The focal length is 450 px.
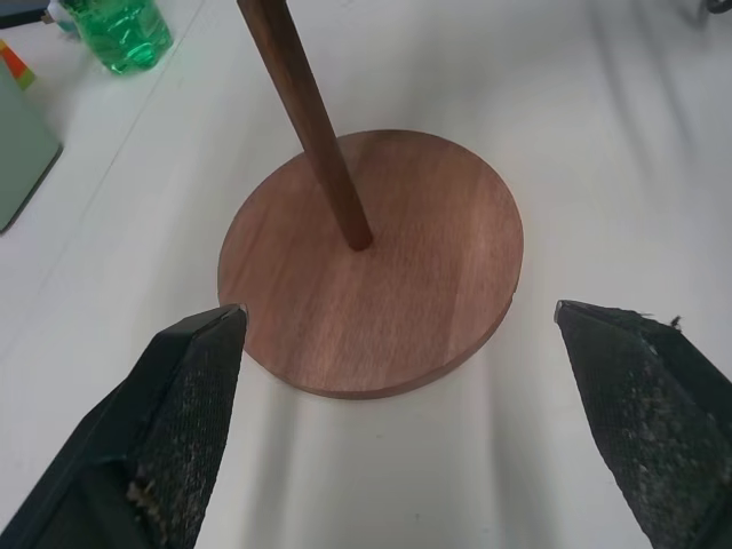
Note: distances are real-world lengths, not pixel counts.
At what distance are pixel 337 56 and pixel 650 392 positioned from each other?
11.73 inches

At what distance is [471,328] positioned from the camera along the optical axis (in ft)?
0.585

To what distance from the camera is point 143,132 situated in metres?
0.317

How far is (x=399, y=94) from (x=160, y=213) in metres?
0.160

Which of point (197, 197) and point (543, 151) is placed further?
point (197, 197)

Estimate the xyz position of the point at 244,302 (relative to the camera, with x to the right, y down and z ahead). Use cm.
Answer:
(-5.5, 1.2, 20.7)

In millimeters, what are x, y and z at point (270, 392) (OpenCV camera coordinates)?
(-40, 49, 190)

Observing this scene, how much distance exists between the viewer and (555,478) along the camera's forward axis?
0.153 meters

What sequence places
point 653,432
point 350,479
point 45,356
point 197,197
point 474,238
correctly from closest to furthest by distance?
point 653,432 < point 350,479 < point 474,238 < point 45,356 < point 197,197

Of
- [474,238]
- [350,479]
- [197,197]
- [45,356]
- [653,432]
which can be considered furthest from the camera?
[197,197]

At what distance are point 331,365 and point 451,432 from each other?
53 millimetres

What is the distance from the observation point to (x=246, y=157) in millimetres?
275

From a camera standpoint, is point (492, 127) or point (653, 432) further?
point (492, 127)

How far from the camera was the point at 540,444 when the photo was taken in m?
0.159

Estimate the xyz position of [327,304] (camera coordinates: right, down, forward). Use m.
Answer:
(-0.017, 0.012, 0.197)

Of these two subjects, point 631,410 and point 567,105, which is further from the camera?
point 567,105

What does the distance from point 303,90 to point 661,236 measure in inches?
6.29

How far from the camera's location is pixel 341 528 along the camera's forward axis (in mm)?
158

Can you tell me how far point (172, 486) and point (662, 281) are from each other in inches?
7.48

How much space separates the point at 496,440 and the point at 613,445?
8.6 centimetres

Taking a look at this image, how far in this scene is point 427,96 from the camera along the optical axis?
26.7 cm

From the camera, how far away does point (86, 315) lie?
0.772 feet

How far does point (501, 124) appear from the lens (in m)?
0.242
